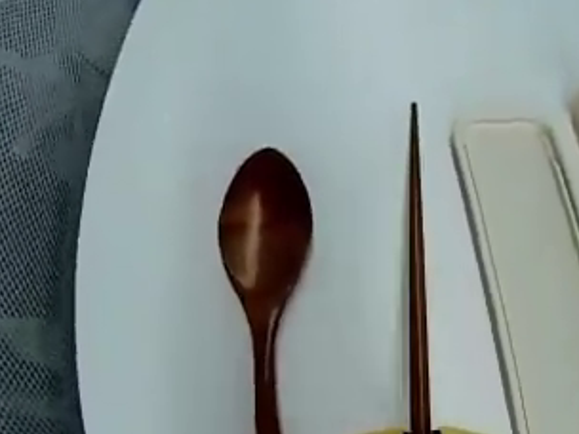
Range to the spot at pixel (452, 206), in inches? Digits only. 6.7
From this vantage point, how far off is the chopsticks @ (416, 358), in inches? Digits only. 5.7
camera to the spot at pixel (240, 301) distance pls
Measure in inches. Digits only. 6.4
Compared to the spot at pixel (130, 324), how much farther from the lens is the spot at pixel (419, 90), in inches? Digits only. 1.1
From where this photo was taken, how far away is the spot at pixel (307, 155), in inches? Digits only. 7.5
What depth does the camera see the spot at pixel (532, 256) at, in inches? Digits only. 6.1
